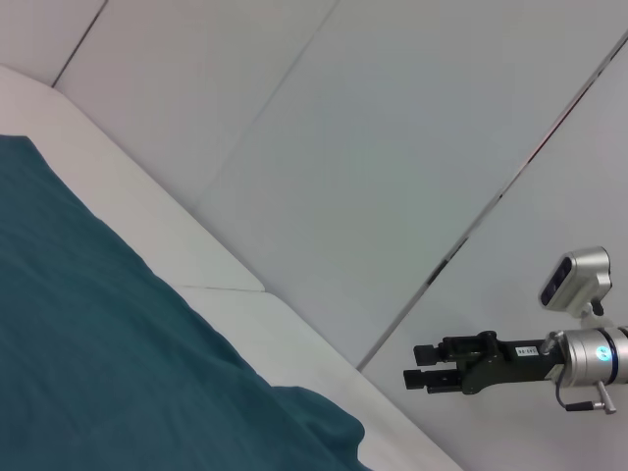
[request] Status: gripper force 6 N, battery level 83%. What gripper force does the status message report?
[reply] The reported gripper force is 6 N.
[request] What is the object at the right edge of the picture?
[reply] It is a robot arm with a black two-fingered gripper and a silver wrist.
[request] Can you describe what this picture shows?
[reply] A tilted view shows a dark teal cloth on a white surface in front of pale grey panels, with a black and silver robot gripper reaching in from the right.
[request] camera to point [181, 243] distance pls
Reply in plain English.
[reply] I'd say 32.4 inches.
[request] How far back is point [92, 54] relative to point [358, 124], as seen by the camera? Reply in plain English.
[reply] My estimate is 7.6 inches.
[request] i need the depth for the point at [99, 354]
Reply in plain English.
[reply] It's about 18.1 inches away.
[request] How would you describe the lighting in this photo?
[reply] The lighting is soft and fairly even, with no harsh shadows.
